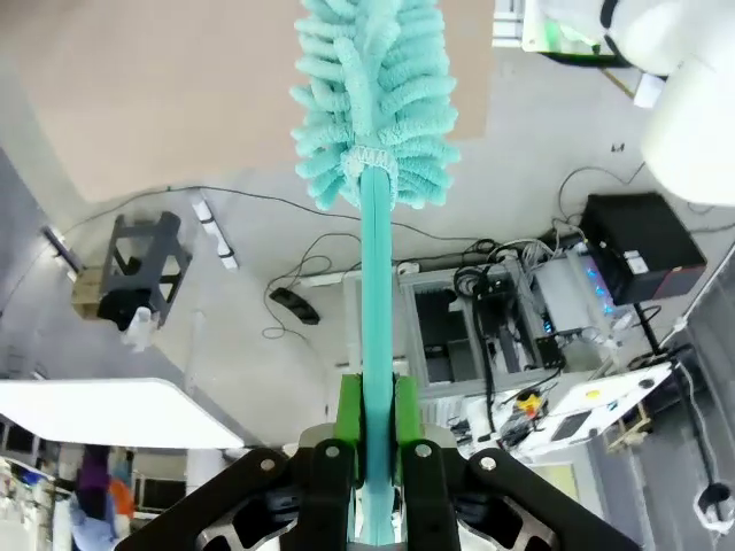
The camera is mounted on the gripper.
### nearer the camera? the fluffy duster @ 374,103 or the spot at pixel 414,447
Pretty sure it's the spot at pixel 414,447.

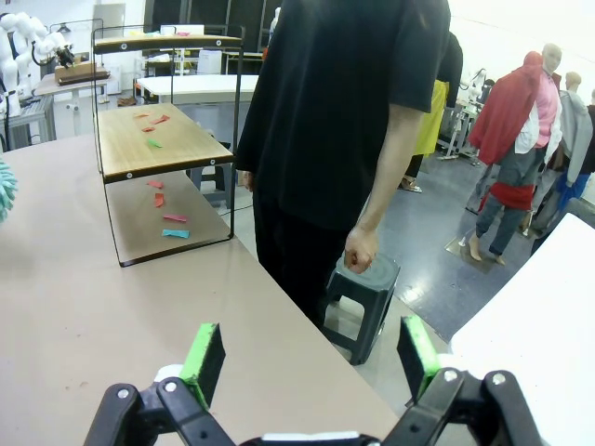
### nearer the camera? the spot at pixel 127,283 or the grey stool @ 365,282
Pretty sure it's the spot at pixel 127,283.

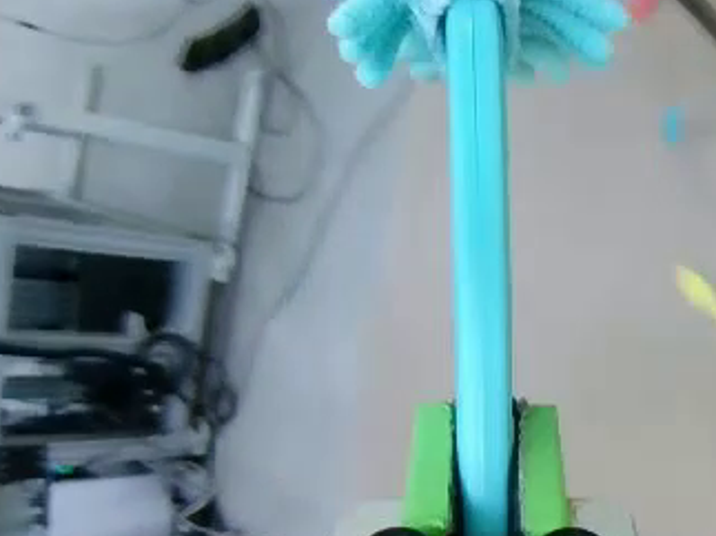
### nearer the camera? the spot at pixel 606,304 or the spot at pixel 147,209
Pretty sure it's the spot at pixel 606,304.

